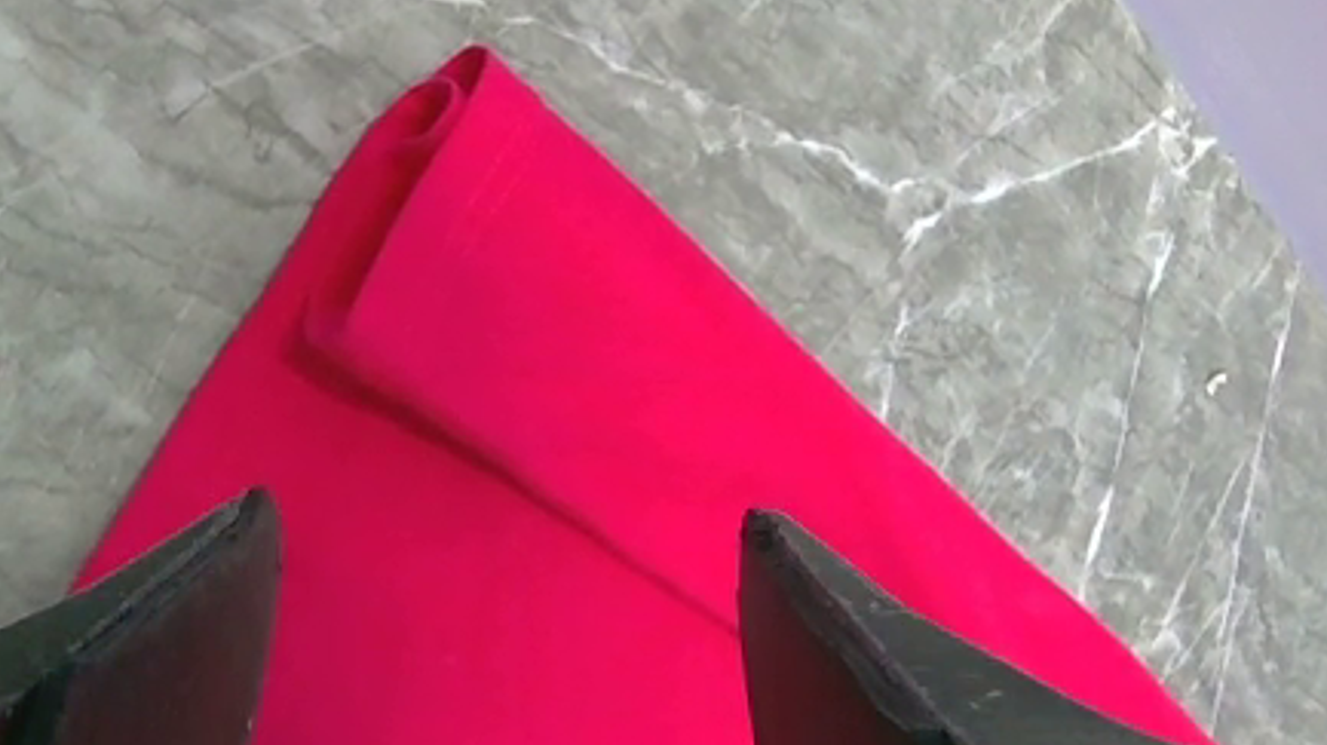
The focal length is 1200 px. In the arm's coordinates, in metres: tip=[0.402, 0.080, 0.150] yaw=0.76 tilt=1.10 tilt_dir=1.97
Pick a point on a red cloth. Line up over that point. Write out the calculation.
Red cloth: pixel (513, 412)
Going straight down, the gripper lands at: (177, 516)
Gap right in the image ~ 0.071 m
Gap up in the image ~ 0.026 m
Image right, in the arm's axes = (cos(yaw), sin(yaw)) = (cos(0.76), sin(0.76)) = (0.725, 0.689)
Image up, in the arm's axes = (-sin(yaw), cos(yaw)) = (-0.689, 0.725)
Move = gap right * image right + gap up * image up = 0.071 * (0.725, 0.689) + 0.026 * (-0.689, 0.725) = (0.034, 0.068) m
Goal = tip + move = (0.402, 0.080) + (0.034, 0.068) = (0.436, 0.148) m
Length of the move = sqrt(0.034**2 + 0.068**2) = 0.076 m
Lined up already (within 0.02 m)? 0.076 >= 0.02, so no
